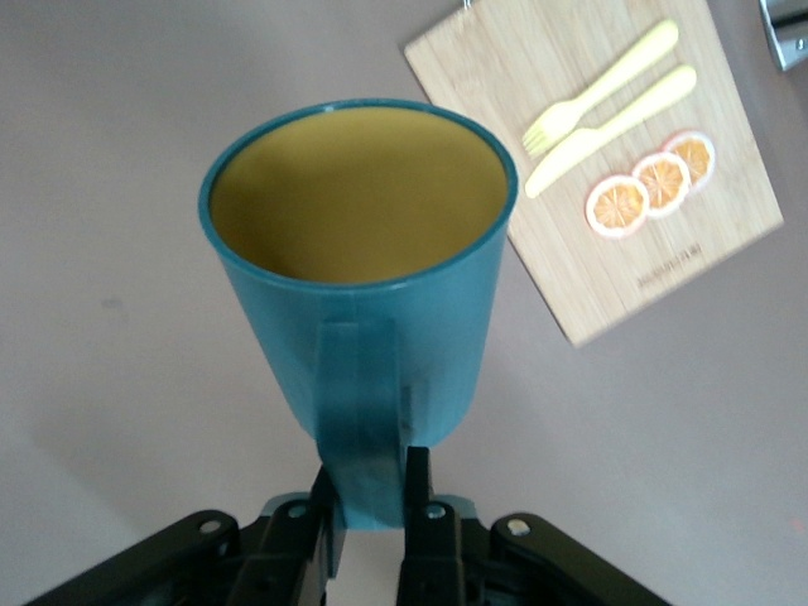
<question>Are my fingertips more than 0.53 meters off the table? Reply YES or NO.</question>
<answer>NO</answer>
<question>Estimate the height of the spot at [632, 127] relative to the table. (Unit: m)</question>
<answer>0.016 meters</answer>
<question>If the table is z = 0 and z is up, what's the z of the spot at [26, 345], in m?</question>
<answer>0.000 meters</answer>
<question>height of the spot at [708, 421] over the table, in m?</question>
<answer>0.000 meters</answer>
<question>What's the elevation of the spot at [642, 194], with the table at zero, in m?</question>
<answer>0.021 meters</answer>
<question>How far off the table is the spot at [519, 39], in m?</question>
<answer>0.016 meters</answer>
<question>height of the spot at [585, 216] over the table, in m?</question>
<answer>0.017 meters</answer>
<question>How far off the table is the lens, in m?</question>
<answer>0.468 meters</answer>
